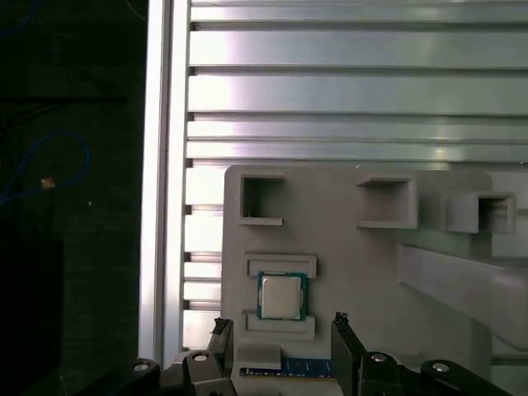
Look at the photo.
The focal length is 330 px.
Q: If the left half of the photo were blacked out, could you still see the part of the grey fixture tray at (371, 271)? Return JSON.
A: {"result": "yes"}
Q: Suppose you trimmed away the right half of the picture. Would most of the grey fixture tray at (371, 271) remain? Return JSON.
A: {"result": "no"}
